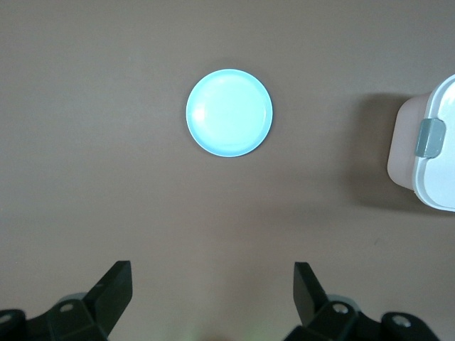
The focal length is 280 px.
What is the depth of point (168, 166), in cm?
62.4
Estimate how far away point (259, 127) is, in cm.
60.3
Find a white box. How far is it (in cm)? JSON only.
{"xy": [434, 152], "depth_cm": 46.1}
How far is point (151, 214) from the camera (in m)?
0.64
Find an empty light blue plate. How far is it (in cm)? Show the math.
Location: (229, 113)
Opposite edges: (229, 69), (229, 156)
Size in pixels = 156 - 69 = 87 px
Physical size ≈ 18.5 cm
Distance from the camera = focal length · physical size / size in pixels = 280 · 18.5 / 87 = 59.5 cm
